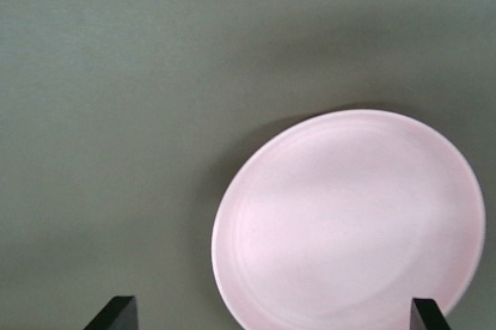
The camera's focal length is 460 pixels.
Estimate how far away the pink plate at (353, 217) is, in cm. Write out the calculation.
Actual span ~ 20.1 cm
Opposite edges: (238, 319), (457, 149)
Span in pixels = sqrt((457 - 238)**2 + (319 - 149)**2) = 277 px
Distance = focal length * actual span / span in pixels = 460 * 20.1 / 277 = 33.4 cm
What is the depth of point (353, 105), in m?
0.337
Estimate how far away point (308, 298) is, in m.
0.360
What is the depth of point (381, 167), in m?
0.347
